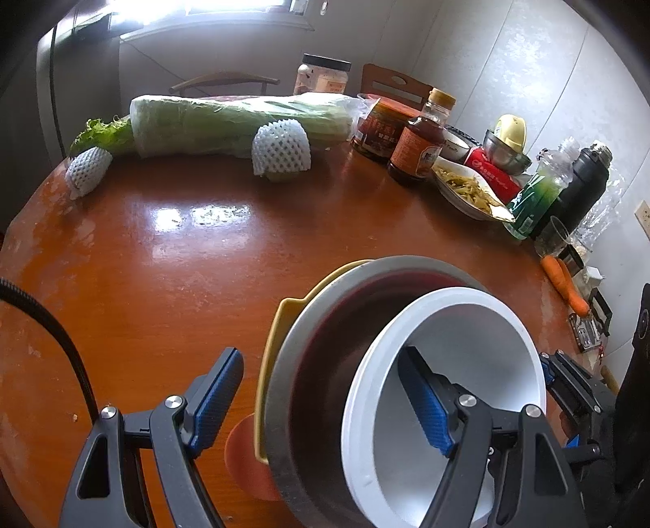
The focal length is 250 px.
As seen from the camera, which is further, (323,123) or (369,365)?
(323,123)

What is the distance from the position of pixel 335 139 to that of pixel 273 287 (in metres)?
0.215

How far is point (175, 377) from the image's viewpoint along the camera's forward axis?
12.9 cm

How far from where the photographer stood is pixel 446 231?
0.291 metres

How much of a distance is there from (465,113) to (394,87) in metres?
0.366

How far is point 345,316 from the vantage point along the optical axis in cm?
10.5

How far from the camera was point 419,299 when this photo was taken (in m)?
0.088

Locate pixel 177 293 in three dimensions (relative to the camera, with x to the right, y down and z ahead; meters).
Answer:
(-0.107, 0.007, 0.161)

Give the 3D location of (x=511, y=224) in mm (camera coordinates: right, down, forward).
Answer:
(343, -107, 350)

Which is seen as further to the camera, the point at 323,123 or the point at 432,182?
the point at 432,182

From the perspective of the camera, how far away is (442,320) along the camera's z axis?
10.0 cm

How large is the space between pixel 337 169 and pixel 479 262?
22.2cm

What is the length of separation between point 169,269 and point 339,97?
0.957 ft

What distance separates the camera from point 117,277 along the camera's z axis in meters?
0.151

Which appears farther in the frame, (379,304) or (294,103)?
(294,103)

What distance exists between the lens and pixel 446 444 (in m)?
0.060

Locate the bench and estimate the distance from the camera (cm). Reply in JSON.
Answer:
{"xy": [170, 260], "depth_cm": 17.4}

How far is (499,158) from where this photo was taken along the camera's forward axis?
358 millimetres
